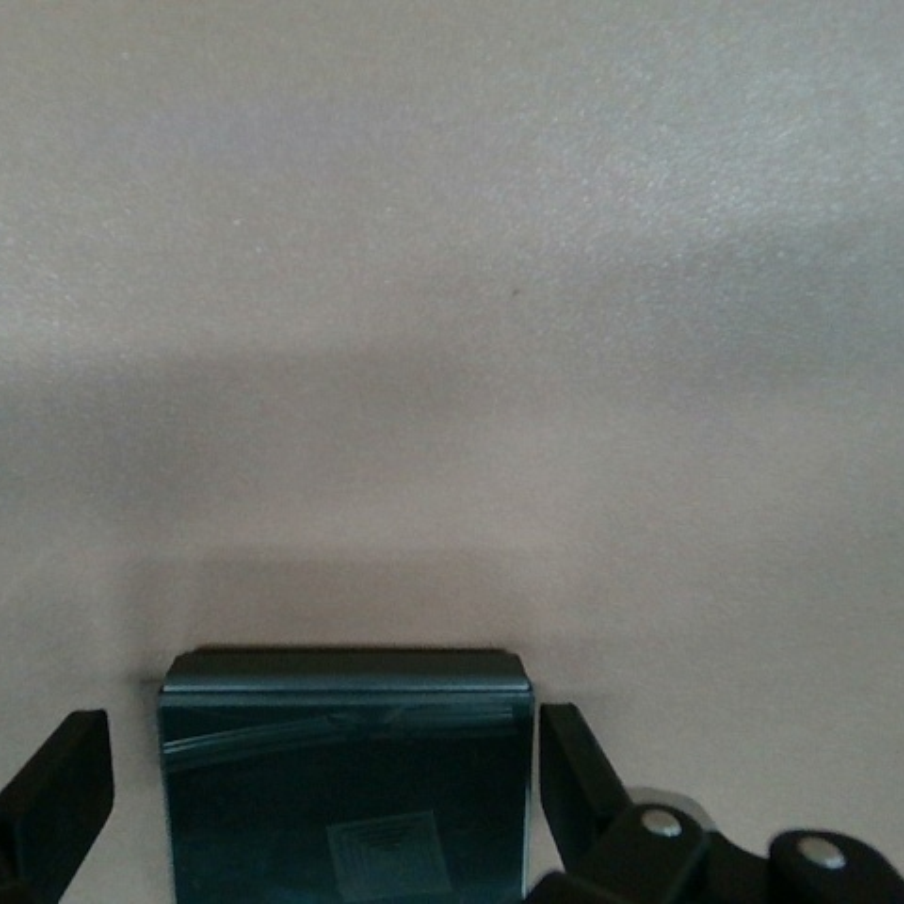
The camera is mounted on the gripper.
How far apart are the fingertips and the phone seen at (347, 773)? 2.8 centimeters
